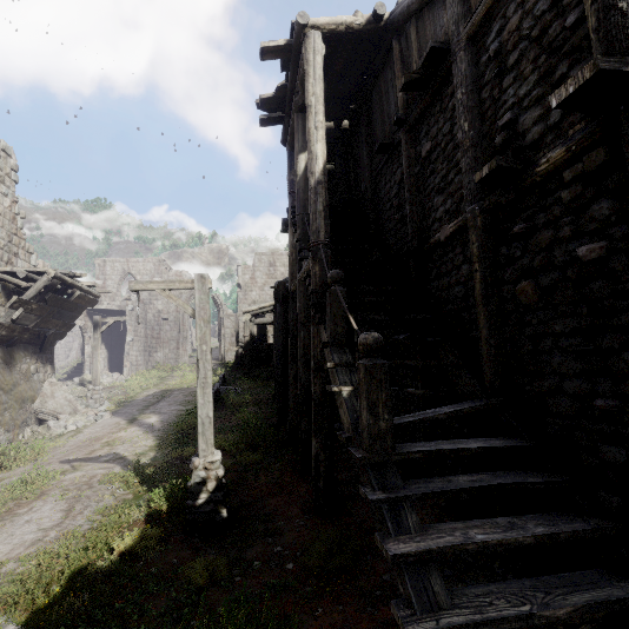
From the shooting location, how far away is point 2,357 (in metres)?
13.8

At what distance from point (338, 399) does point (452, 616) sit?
8.96 ft

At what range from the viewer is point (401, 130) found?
8390 millimetres

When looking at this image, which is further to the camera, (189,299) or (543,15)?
(189,299)

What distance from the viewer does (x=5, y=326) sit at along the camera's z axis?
13.1 meters

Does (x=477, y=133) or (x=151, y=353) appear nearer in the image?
(x=477, y=133)

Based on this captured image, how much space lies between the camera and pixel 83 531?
6.94m

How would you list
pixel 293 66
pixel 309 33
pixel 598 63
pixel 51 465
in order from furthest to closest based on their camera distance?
pixel 51 465
pixel 293 66
pixel 309 33
pixel 598 63

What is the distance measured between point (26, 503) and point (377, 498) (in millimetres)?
8789

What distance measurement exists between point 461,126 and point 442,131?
1110mm

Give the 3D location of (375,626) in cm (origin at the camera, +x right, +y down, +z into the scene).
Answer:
(69, 351, 438)

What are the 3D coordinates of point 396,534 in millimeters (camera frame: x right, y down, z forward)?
(766, 2037, 3574)

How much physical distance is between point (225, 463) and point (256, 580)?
16.7ft

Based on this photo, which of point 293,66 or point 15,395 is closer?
point 293,66

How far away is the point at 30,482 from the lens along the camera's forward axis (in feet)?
32.0

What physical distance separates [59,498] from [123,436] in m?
5.48

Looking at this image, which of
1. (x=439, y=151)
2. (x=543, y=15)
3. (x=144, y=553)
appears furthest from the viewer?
(x=439, y=151)

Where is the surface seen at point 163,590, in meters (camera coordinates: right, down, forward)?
(-2.09, 3.82, 5.38)

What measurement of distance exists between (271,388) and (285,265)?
18.9 m

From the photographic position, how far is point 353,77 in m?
10.5

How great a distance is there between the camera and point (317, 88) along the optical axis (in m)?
8.23

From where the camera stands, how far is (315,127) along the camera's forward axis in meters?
8.07

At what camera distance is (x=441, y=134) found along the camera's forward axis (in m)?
6.88
